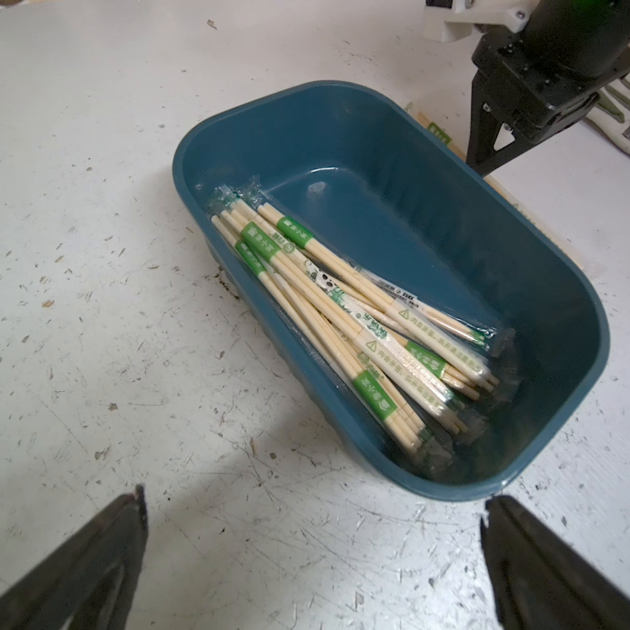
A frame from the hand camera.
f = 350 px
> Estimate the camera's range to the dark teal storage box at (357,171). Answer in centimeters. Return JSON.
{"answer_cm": 31.0}
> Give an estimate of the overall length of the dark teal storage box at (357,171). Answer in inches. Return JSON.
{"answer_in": 10.4}
